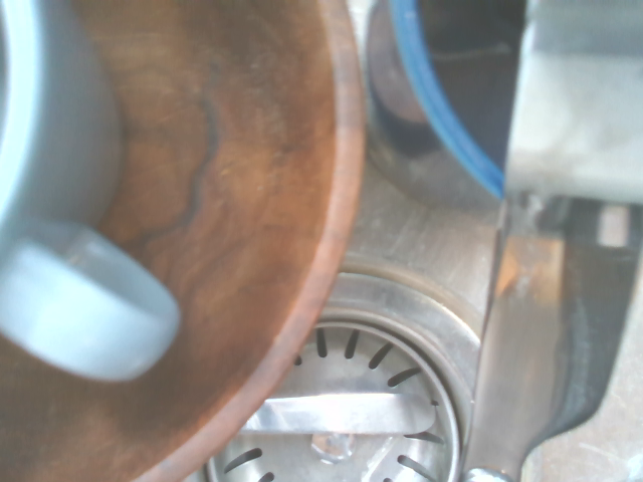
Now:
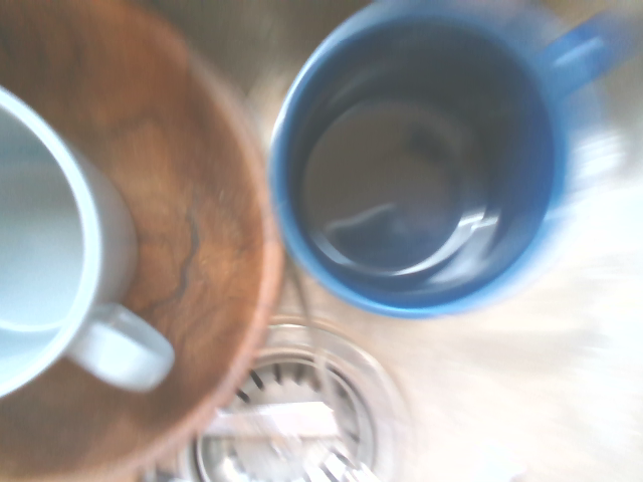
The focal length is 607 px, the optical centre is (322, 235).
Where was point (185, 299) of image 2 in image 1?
[195, 229]
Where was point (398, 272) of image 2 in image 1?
hidden
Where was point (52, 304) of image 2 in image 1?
out of view
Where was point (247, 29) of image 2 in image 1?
out of view
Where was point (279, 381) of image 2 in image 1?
[324, 355]
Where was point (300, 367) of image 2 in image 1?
[355, 334]
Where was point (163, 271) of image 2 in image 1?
[162, 185]
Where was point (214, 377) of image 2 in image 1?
[242, 350]
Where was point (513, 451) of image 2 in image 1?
out of view
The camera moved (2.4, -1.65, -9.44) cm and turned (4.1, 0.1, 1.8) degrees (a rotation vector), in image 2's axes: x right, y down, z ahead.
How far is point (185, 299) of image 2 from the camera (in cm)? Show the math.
In image 1: (195, 229)
Lens distortion: small
Without the rotation = (195, 229) rotated by (-4.1, -0.1, -1.8) degrees = (194, 277)
Shift in y = 277 - 299 = -22 px
Pixels from centre = 277 - 235 = 42 px
Depth = (focal length × move down - pixels from centre × move ahead) / shift = (607 × (-1.65) - 42 × (-9.44)) / (-22) = (-1001.55 - (-396.48)) / (-22) = -605.07 / (-22) = 27.5 cm
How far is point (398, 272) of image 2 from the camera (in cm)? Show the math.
In image 1: hidden, so can't triangulate
Depth ≈ 26.1 cm
